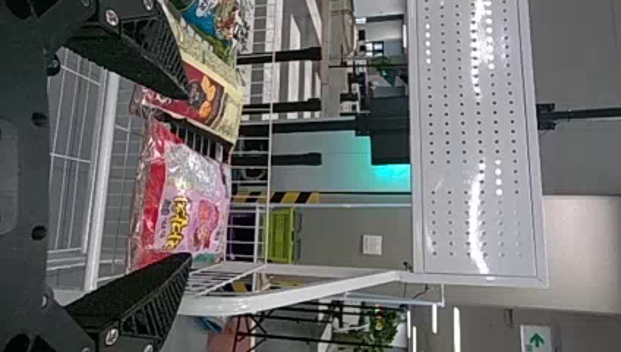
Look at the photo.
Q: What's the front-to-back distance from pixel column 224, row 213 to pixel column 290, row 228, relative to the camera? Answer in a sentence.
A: The range offset of pixel column 290, row 228 beyond pixel column 224, row 213 is 1.39 metres.
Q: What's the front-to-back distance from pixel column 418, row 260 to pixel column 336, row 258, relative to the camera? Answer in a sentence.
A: The range offset of pixel column 336, row 258 beyond pixel column 418, row 260 is 1.66 metres.
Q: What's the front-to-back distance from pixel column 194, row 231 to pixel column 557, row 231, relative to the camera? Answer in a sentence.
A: The range offset of pixel column 557, row 231 beyond pixel column 194, row 231 is 1.51 metres.
